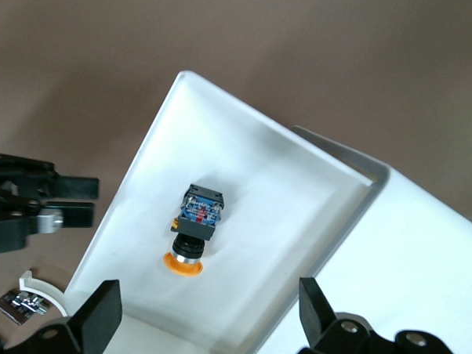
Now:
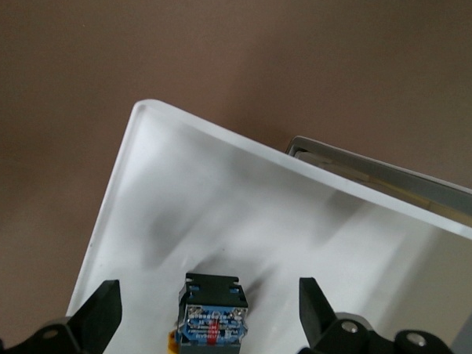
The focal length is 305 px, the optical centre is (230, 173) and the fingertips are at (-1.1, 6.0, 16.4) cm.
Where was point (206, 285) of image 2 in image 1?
[201, 189]
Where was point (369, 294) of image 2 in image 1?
[308, 224]
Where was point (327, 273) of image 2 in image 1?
[280, 203]
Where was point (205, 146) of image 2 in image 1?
[222, 110]
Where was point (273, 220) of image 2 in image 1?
[253, 162]
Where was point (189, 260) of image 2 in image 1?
[194, 175]
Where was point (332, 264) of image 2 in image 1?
[284, 198]
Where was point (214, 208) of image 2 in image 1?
[216, 148]
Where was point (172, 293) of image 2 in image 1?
[180, 195]
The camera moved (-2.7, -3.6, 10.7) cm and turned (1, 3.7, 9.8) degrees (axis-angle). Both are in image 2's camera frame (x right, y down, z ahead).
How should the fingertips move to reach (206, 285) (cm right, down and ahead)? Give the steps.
Same point in image 1: (201, 189)
Lens distortion: small
Corrected for the turn = (201, 189) rotated by (-1, -3.7, -9.8) degrees = (185, 201)
Parallax in y = 201 - 285 = -84 px
Pixels from centre = 201 - 173 = 28 px
Depth = (focal length × move down - pixels from centre × move ahead) / parallax = (305 × (-3.6) - 28 × 10.7) / (-84) = (-1098 - 299.6) / (-84) = -1397.6 / (-84) = 16.6 cm
Right of the camera = (x - centre x) × depth / focal length = (206 - 230) × 16.6 / 305 = -1.3 cm
Down from the camera = (y - centre y) × depth / focal length = (285 - 173) × 16.6 / 305 = 6.1 cm
Offset = (right, down, depth) - fingertips = (-1.3, 6.1, 16.6) - (-1.1, 6.0, 16.4) = (-0.2, 0.1, 0.2) cm
Between the fingers? yes
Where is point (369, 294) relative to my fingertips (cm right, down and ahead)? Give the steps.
Same point in image 1: (308, 224)
Lens distortion: small
Corrected for the turn = (308, 224) rotated by (-1, -3.7, -9.8) degrees = (295, 216)
Parallax in y = 216 - 294 = -78 px
Pixels from centre = 216 - 173 = 43 px
Depth = (focal length × move down - pixels from centre × move ahead) / parallax = (305 × (-3.6) - 43 × 10.7) / (-78) = (-1098 - 460.1) / (-78) = -1558.1 / (-78) = 20.0 cm
Right of the camera ≈ 9.3 cm
Down from the camera ≈ 8.1 cm
Offset = (right, down, depth) - fingertips = (9.3, 8.1, 20.0) - (-1.1, 6.0, 16.4) = (10.4, 2.1, 3.6) cm
Between the fingers? no
